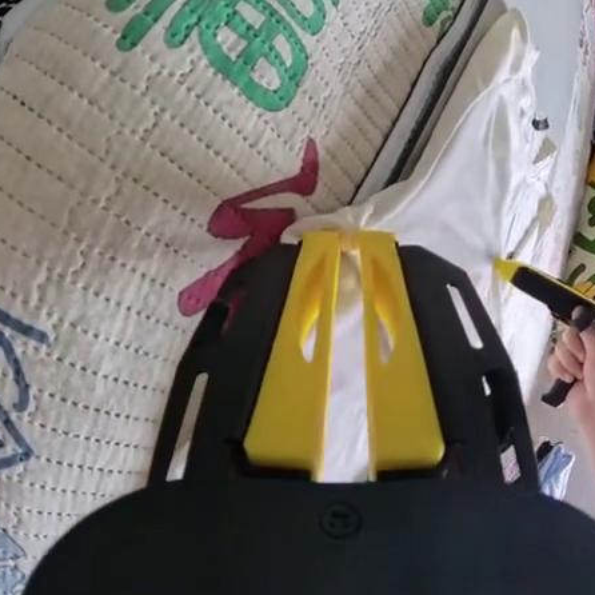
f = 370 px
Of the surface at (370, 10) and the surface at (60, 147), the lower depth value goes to the surface at (60, 147).
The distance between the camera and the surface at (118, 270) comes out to 12.5 centimeters.
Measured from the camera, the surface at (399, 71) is 19.8 centimeters away.
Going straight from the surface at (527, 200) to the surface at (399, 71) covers 34.9 centimeters.
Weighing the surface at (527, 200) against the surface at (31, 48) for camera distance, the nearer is the surface at (31, 48).
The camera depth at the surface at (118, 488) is 14.4 centimeters.
